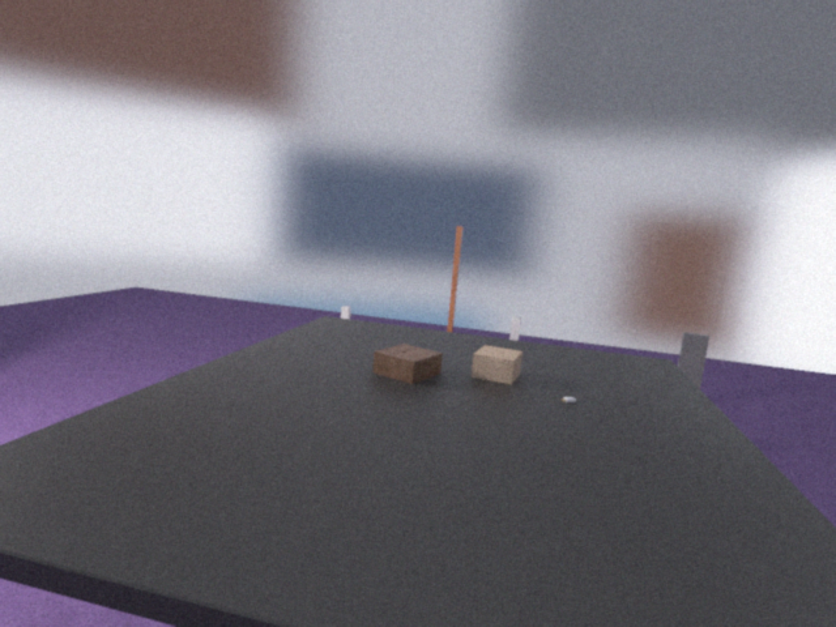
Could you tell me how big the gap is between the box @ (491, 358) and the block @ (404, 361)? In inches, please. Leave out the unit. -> 2.5
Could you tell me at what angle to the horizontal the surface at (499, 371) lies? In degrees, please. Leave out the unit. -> 90
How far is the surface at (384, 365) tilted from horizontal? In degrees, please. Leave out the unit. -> 90
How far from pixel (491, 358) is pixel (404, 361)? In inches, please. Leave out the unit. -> 7.4
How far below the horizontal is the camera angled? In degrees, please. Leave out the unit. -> 10
